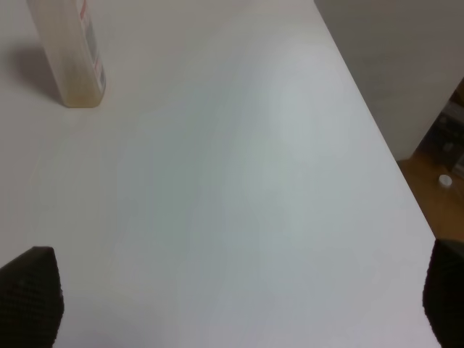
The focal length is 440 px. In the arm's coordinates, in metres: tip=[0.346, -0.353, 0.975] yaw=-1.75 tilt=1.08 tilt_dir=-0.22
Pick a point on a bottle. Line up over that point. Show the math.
Bottle: pixel (69, 53)
Where the gripper would land: below the picture
Offset right in the picture ≈ -0.147 m
Offset up in the picture ≈ 0.311 m
Picture right, in the arm's axes = (cos(yaw), sin(yaw)) = (cos(-1.75), sin(-1.75)) = (-0.178, -0.984)
Picture up, in the arm's axes = (-sin(yaw), cos(yaw)) = (0.984, -0.178)
Move = offset right * picture right + offset up * picture up = -0.147 * (-0.178, -0.984) + 0.311 * (0.984, -0.178) = (0.332, 0.089) m
Target = tip + move = (0.346, -0.353) + (0.332, 0.089) = (0.678, -0.264) m
Length of the move = sqrt(0.332^2 + 0.089^2) = 0.344 m
Lined up already (within 0.02 m)? 0.344 >= 0.02, so no
